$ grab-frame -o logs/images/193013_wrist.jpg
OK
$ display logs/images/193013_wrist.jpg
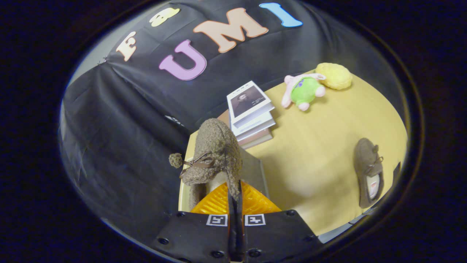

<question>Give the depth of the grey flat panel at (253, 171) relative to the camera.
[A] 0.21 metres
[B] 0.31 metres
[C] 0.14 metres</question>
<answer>[B] 0.31 metres</answer>
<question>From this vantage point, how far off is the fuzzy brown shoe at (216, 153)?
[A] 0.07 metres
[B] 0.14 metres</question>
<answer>[B] 0.14 metres</answer>
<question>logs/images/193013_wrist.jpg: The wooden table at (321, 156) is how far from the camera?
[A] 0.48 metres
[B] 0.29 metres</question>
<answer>[B] 0.29 metres</answer>
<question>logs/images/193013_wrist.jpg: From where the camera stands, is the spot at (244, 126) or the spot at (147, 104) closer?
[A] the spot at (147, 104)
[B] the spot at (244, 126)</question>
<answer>[B] the spot at (244, 126)</answer>
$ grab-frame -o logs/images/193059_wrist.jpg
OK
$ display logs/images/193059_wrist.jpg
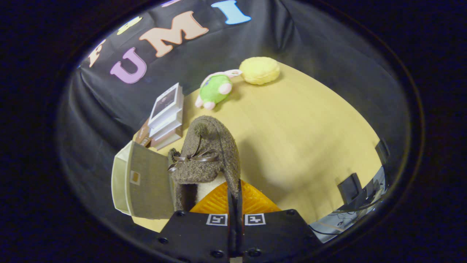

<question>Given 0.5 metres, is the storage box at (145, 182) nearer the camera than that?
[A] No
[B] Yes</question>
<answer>[B] Yes</answer>
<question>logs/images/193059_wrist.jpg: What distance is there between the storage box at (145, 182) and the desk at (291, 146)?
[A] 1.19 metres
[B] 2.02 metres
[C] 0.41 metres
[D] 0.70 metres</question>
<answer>[C] 0.41 metres</answer>
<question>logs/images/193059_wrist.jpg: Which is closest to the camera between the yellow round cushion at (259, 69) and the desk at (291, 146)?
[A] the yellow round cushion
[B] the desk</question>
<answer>[B] the desk</answer>
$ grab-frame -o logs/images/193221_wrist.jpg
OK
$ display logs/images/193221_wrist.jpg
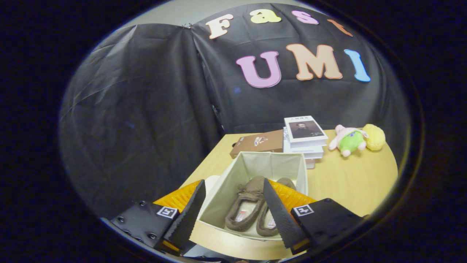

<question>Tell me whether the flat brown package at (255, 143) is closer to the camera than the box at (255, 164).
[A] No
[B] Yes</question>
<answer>[A] No</answer>
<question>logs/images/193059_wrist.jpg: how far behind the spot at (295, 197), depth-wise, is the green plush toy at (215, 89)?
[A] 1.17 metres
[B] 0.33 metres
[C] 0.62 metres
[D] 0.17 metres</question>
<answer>[D] 0.17 metres</answer>
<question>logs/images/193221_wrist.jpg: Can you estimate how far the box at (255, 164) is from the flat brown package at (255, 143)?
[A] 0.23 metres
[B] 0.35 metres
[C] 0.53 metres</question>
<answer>[A] 0.23 metres</answer>
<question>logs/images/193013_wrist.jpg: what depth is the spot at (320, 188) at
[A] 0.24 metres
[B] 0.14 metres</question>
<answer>[A] 0.24 metres</answer>
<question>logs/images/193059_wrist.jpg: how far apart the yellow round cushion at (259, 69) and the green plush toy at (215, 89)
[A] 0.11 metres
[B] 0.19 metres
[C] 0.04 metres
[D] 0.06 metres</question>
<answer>[B] 0.19 metres</answer>
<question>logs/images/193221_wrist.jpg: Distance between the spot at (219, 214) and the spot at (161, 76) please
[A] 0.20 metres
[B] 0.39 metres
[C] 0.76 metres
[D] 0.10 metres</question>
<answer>[C] 0.76 metres</answer>
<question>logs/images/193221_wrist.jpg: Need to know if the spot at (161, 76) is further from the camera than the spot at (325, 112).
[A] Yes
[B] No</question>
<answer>[B] No</answer>
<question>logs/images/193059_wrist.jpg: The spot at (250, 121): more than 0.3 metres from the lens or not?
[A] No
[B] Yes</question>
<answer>[B] Yes</answer>
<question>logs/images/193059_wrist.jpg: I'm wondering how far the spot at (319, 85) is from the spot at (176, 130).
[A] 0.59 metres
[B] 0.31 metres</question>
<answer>[A] 0.59 metres</answer>
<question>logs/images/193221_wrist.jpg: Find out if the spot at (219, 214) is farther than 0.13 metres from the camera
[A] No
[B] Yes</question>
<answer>[B] Yes</answer>
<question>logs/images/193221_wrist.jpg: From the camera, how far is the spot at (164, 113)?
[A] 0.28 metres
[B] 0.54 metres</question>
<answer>[B] 0.54 metres</answer>
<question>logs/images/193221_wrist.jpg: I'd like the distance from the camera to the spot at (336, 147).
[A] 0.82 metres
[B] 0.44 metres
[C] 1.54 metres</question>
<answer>[B] 0.44 metres</answer>
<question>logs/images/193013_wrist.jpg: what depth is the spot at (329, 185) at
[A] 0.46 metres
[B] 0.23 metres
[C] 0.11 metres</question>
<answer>[B] 0.23 metres</answer>
